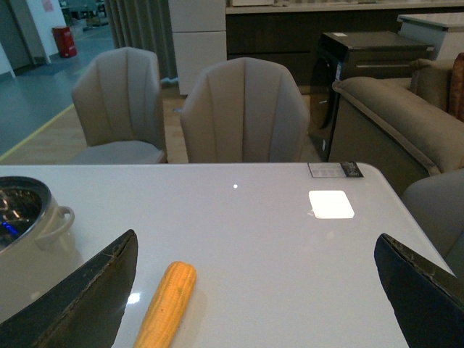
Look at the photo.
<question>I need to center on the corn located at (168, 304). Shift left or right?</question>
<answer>The answer is left.</answer>
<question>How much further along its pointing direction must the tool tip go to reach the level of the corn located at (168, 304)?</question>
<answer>Still 180 millimetres.</answer>
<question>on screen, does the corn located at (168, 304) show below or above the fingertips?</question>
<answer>The corn located at (168, 304) appears below the fingertips in the image.</answer>
